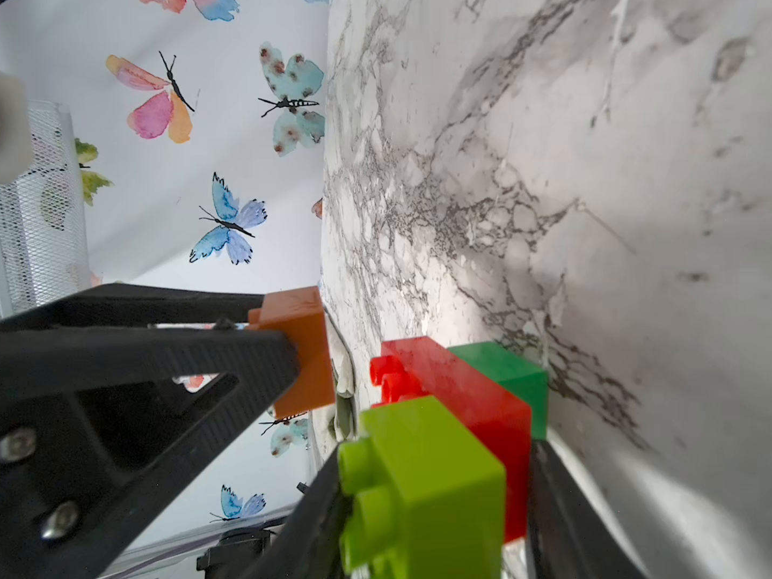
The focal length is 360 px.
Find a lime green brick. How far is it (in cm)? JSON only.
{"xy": [425, 481], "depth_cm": 6.2}
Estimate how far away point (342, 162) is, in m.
0.415
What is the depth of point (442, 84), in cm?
17.6
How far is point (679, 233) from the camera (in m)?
0.074
